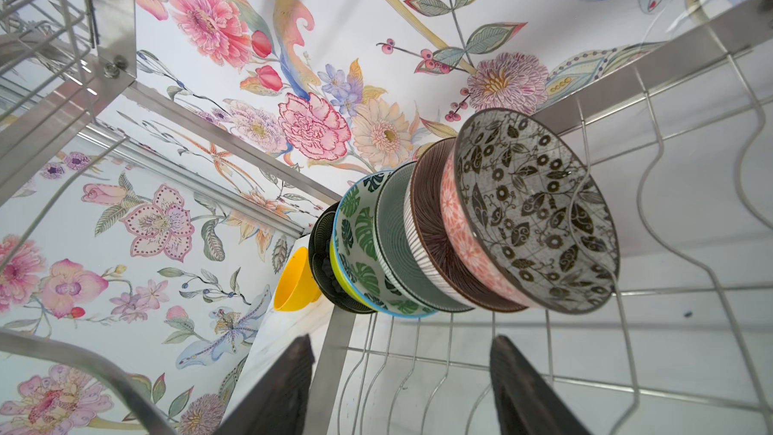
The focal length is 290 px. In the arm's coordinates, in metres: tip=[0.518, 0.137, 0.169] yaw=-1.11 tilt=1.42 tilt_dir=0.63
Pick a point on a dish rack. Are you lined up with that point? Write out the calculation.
Dish rack: at (669, 384)
Spot straight below the gripper: (598, 433)
Gap right in the image ~ 0.044 m
Gap up in the image ~ 0.012 m
Image right, in the arm's axes = (cos(yaw), sin(yaw)) = (cos(-1.11), sin(-1.11)) = (0.445, -0.896)
Image up, in the arm's axes = (-sin(yaw), cos(yaw)) = (0.896, 0.445)
Move = gap right * image right + gap up * image up = 0.044 * (0.445, -0.896) + 0.012 * (0.896, 0.445) = (0.030, -0.034) m
New position = tip + move = (0.518, 0.137) + (0.030, -0.034) = (0.548, 0.103) m
Length of the move = sqrt(0.030**2 + (-0.034)**2) = 0.045 m
Lined up (within 0.02 m)? 0.045 >= 0.02, so no
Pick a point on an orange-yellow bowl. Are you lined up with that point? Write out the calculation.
Orange-yellow bowl: at (297, 291)
Spot straight below the gripper: (598, 433)
Gap right in the image ~ -0.361 m
Gap up in the image ~ 0.231 m
Image right, in the arm's axes = (cos(yaw), sin(yaw)) = (cos(-1.11), sin(-1.11)) = (0.445, -0.896)
Image up, in the arm's axes = (-sin(yaw), cos(yaw)) = (0.896, 0.445)
Move = gap right * image right + gap up * image up = -0.361 * (0.445, -0.896) + 0.231 * (0.896, 0.445) = (0.046, 0.426) m
New position = tip + move = (0.518, 0.137) + (0.046, 0.426) = (0.564, 0.563) m
Length of the move = sqrt(0.046**2 + 0.426**2) = 0.428 m
Lined up (within 0.02 m)? 0.428 >= 0.02, so no
